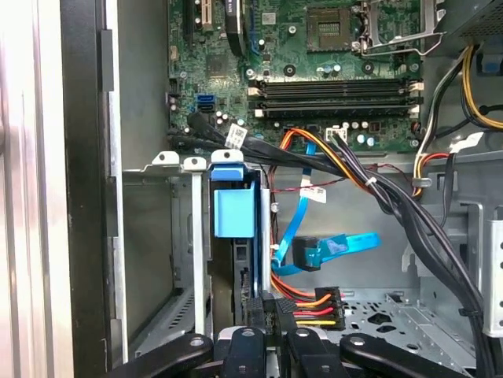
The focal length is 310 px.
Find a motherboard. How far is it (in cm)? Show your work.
Location: (268, 67)
Opposite edges: (169, 76), (420, 76)
Apparent size = 420 - 169 = 251 px
Physical size ≈ 24.3 cm
Distance = focal length * physical size / apparent size = 310 * 24.3 / 251 = 30.0 cm
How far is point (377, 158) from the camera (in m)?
0.305
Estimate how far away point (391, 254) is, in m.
0.319
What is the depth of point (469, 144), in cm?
22.1
